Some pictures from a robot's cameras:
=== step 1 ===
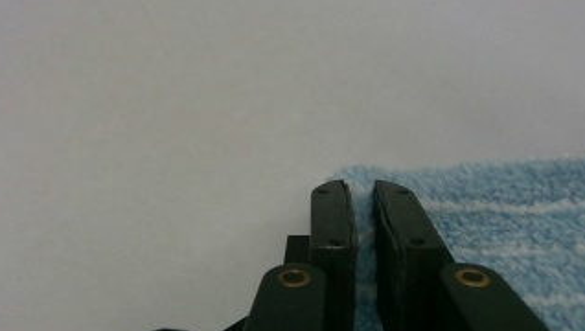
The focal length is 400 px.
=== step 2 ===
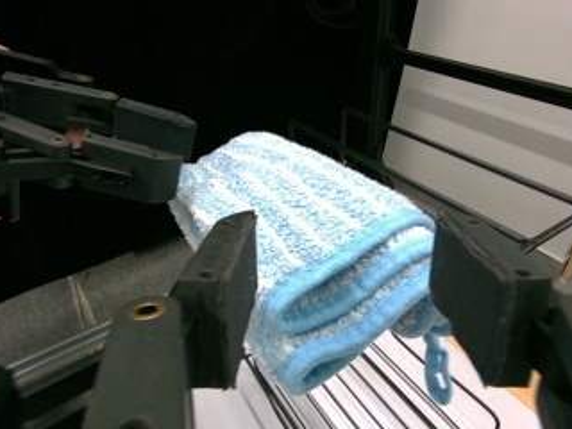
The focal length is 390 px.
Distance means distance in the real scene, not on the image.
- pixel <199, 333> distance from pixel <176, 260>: 58.7 inches
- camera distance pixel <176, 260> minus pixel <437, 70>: 15.5 inches
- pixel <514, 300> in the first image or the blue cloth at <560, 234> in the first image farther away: the blue cloth at <560, 234> in the first image
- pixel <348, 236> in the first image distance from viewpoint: 3.1 inches
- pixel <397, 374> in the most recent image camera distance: 15.7 inches
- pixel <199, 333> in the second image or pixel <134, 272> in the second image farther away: pixel <134, 272> in the second image
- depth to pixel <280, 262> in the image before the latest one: 4.8 inches
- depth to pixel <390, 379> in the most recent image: 15.5 inches
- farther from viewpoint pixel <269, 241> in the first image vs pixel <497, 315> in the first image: pixel <269, 241> in the first image
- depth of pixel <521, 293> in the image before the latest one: 3.5 inches
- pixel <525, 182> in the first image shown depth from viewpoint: 4.3 inches
